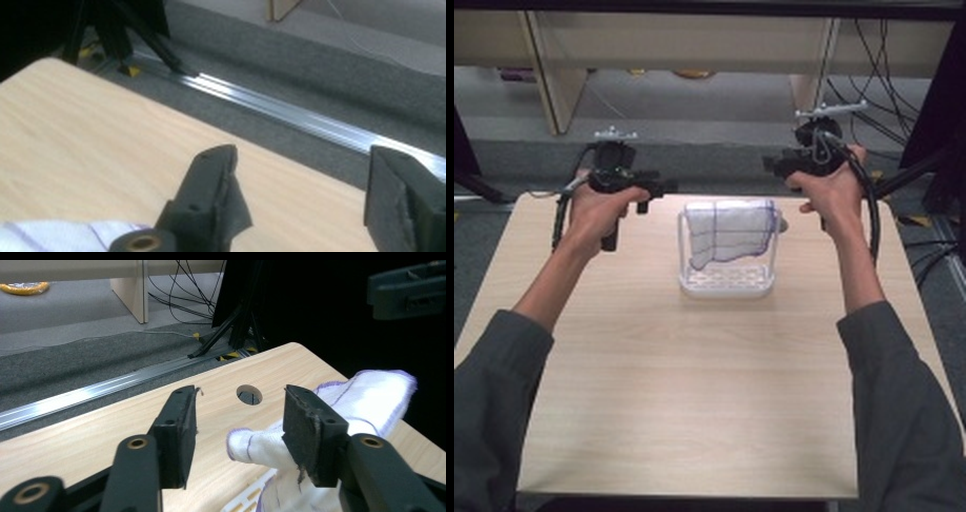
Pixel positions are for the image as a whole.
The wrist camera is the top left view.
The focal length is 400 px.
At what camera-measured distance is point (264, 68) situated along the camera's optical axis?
59.13 inches

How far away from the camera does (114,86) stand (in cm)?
53.5

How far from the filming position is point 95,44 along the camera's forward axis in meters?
1.651

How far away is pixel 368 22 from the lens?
5.341ft

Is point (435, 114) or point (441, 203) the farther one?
point (435, 114)

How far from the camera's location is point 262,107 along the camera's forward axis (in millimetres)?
1335

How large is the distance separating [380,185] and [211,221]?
0.044 m

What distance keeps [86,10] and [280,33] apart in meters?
0.733

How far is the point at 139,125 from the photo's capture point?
1.565 feet

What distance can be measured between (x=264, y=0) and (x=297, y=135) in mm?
845

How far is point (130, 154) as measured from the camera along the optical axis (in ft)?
1.463

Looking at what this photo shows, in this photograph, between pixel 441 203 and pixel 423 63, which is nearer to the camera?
pixel 441 203

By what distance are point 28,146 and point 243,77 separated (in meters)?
1.067

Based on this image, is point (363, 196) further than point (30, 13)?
No

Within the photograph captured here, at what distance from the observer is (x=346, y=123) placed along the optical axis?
4.122 ft

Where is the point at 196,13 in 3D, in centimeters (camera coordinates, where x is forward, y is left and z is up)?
(182.1, 11.1, 49.8)

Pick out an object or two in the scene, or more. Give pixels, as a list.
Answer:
- aluminium rail (426, 158)

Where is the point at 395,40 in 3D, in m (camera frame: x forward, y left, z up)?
(1.522, -0.682, 0.335)
